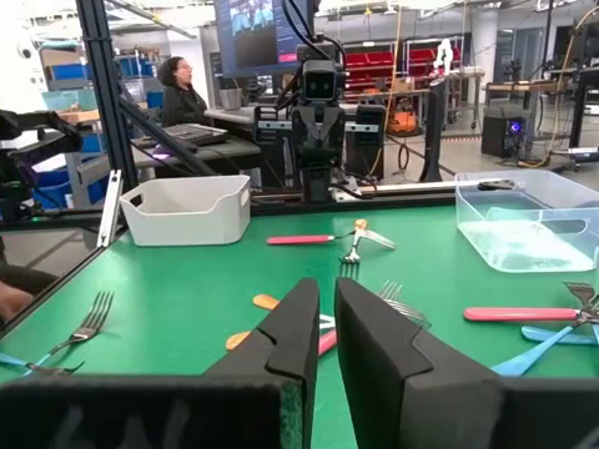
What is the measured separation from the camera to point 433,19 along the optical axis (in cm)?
401.9

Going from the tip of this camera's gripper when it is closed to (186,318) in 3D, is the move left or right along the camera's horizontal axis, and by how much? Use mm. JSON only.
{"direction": "left", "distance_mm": 131}

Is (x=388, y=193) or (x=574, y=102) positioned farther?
(x=574, y=102)

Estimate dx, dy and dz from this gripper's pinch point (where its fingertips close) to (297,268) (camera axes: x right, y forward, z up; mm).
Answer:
(-10, 430, -40)

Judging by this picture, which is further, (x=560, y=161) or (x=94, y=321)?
(x=560, y=161)

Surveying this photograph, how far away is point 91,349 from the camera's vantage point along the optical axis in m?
0.395

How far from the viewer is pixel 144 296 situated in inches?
19.31

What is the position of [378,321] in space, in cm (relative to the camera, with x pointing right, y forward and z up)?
(1.5, 8.0, -1.9)

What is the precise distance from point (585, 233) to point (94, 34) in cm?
76.5

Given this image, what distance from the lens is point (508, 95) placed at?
13.901 ft

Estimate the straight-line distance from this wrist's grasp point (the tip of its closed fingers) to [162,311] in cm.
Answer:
39.2

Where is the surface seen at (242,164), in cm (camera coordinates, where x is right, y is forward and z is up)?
(-18.5, 131.3, 19.5)

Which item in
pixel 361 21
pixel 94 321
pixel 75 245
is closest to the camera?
pixel 94 321

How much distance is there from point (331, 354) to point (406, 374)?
0.324 metres

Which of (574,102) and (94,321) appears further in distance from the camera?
(574,102)

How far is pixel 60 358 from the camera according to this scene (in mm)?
382

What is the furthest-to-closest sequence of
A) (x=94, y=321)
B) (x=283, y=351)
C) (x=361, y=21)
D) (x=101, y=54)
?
(x=361, y=21)
(x=101, y=54)
(x=94, y=321)
(x=283, y=351)

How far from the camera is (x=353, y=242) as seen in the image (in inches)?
23.66

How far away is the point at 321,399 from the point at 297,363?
0.923 feet

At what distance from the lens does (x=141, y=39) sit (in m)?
3.733

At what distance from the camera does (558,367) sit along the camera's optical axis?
341 millimetres

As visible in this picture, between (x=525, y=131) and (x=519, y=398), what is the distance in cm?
484.3

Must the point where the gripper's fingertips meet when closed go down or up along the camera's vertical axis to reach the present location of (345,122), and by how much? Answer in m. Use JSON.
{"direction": "up", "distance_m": 0.162}

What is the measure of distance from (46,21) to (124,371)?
3.856m

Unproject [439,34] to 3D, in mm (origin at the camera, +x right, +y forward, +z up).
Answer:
(1387, 4064, 1887)

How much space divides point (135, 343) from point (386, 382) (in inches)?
15.22

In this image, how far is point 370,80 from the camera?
393.1 cm
